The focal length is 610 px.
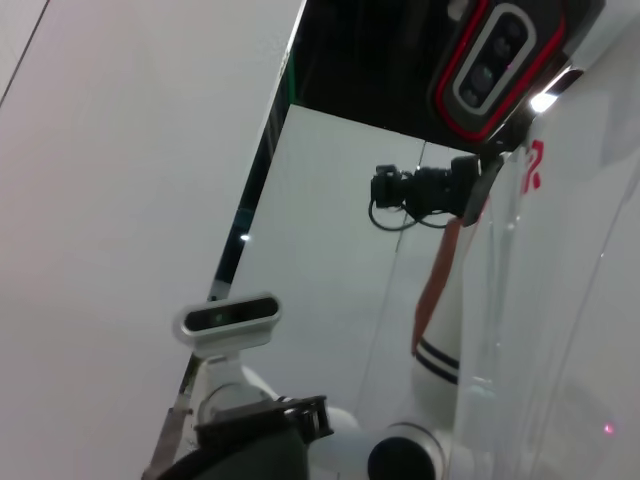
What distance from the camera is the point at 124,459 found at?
0.888 m

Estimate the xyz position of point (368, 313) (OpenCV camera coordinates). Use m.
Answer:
(0.146, 0.187, 1.609)

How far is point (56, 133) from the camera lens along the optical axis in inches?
38.08

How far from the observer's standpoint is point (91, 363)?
0.908m

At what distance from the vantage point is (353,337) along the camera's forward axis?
1.593 m

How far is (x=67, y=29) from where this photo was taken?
1.005 m

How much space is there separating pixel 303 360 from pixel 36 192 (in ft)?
2.754

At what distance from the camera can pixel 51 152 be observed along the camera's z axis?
3.148ft

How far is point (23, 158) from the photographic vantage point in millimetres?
950

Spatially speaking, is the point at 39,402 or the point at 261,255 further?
the point at 261,255

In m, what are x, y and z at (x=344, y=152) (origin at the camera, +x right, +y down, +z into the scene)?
(0.088, -0.256, 1.721)

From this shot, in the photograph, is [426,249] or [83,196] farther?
[426,249]

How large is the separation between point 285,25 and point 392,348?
87.2 centimetres

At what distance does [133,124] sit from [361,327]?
0.846m

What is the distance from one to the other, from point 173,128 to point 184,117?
1.04 inches

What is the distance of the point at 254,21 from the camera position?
1.065 m

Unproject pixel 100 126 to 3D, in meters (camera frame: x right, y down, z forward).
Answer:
(-0.340, -0.187, 0.982)

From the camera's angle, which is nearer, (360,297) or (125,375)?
(125,375)

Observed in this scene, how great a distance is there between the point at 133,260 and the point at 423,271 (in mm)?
896

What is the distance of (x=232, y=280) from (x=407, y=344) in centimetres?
49.2

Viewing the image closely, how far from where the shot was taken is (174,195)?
0.981 meters
